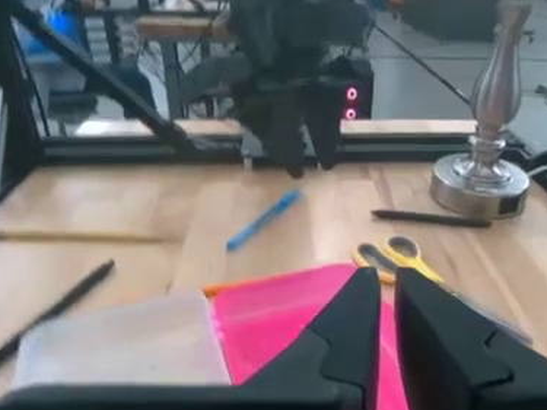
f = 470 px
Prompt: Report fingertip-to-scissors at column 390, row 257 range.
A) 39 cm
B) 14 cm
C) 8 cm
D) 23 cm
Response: A)

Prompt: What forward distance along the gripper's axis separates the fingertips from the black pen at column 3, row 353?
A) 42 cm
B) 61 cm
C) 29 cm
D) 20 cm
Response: D)

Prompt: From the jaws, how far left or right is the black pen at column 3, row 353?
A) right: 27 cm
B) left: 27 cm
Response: B)

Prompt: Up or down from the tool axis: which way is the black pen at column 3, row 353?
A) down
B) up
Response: A)

